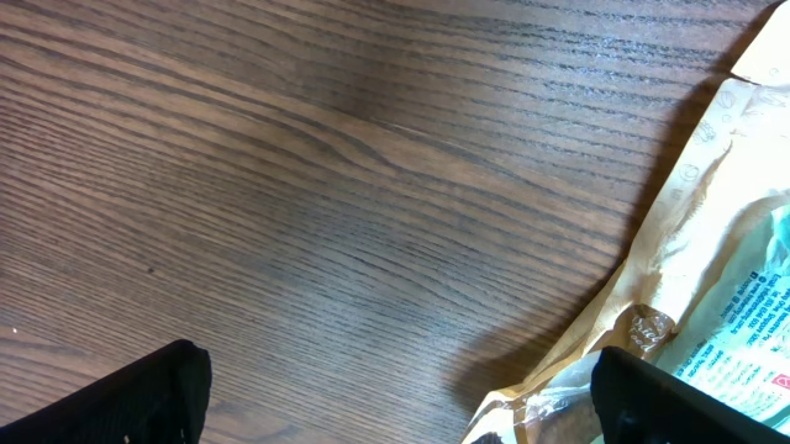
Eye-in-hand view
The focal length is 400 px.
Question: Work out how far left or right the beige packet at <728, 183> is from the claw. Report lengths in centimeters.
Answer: Just about 10.7 cm right.

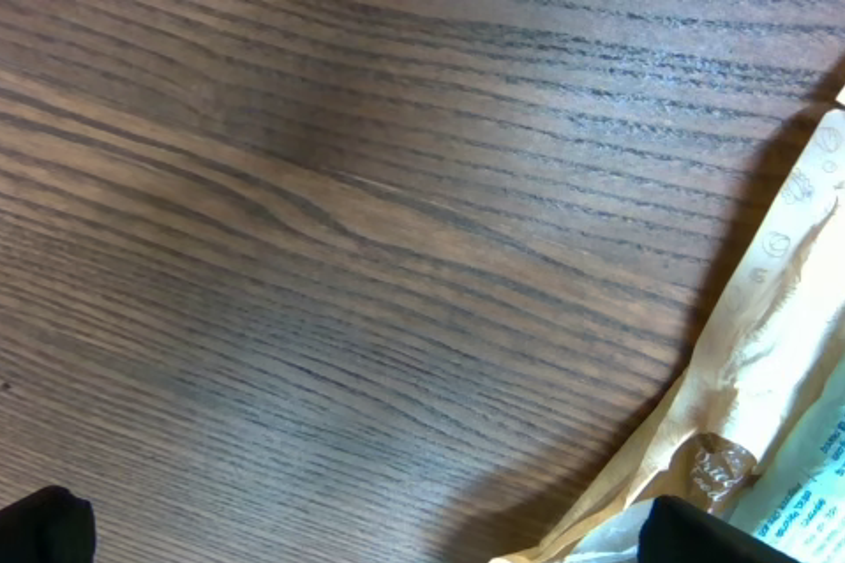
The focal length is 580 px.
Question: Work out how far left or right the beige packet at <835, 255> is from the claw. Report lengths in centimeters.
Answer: Just about 10.7 cm right.

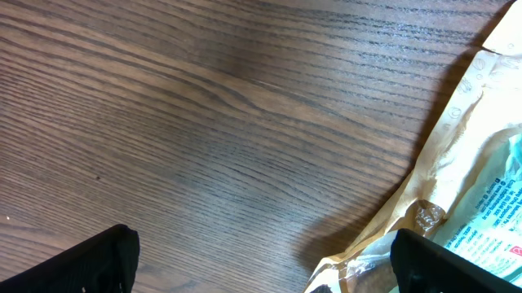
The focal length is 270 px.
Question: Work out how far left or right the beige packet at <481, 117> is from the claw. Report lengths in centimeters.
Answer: Just about 10.7 cm right.

